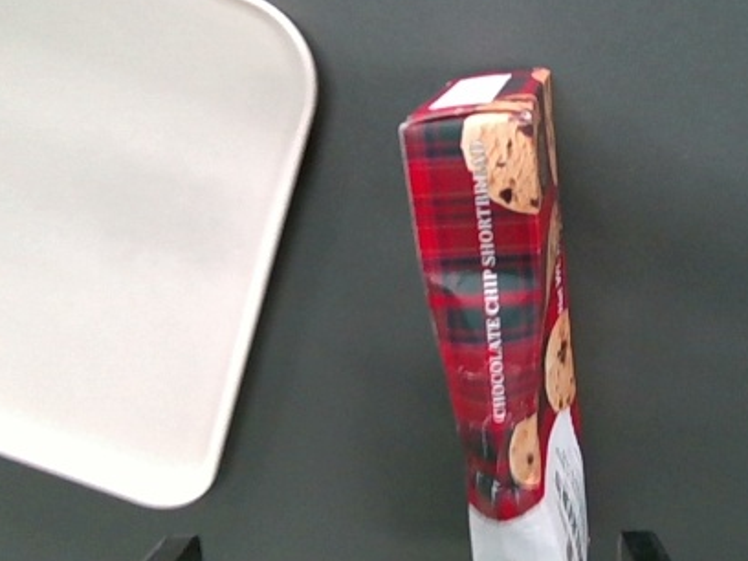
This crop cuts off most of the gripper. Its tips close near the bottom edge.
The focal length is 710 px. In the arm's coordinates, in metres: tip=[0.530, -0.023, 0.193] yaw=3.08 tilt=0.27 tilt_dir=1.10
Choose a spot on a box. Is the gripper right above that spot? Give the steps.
Box: at (499, 354)
Where the gripper would land: (446, 370)
Offset right in the picture ≈ 0.018 m
Offset up in the picture ≈ 0.007 m
Picture right, in the arm's axes = (cos(yaw), sin(yaw)) = (cos(3.08), sin(3.08)) = (-0.998, 0.062)
Picture up, in the arm's axes = (-sin(yaw), cos(yaw)) = (-0.062, -0.998)
Move = offset right · picture right + offset up · picture up = 0.018 · (-0.998, 0.062) + 0.007 · (-0.062, -0.998) = (-0.018, -0.006) m
Goal = tip + move = (0.530, -0.023) + (-0.018, -0.006) = (0.512, -0.029) m
Length of the move = √((-0.018)² + (-0.006)²) = 0.019 m
Lined up (within 0.02 m)? 0.019 < 0.02, so yes
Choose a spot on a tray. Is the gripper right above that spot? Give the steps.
Tray: at (68, 209)
Where the gripper would land: (446, 370)
Offset right in the picture ≈ -0.179 m
Offset up in the picture ≈ 0.028 m
Picture right, in the arm's axes = (cos(yaw), sin(yaw)) = (cos(3.08), sin(3.08)) = (-0.998, 0.062)
Picture up, in the arm's axes = (-sin(yaw), cos(yaw)) = (-0.062, -0.998)
Move = offset right · picture right + offset up · picture up = -0.179 · (-0.998, 0.062) + 0.028 · (-0.062, -0.998) = (0.177, -0.039) m
Goal = tip + move = (0.530, -0.023) + (0.177, -0.039) = (0.707, -0.062) m
Length of the move = √(0.177² + (-0.039)²) = 0.181 m
Lined up (within 0.02 m)? 0.181 ≥ 0.02, so no
